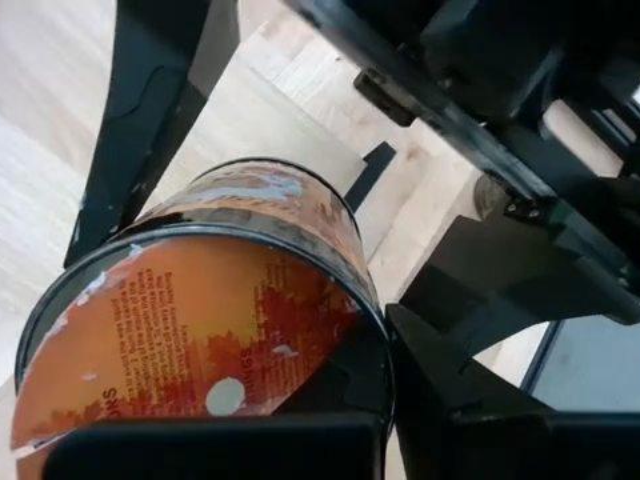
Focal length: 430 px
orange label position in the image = (196, 332)
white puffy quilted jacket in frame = no
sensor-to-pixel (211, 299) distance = 87 mm
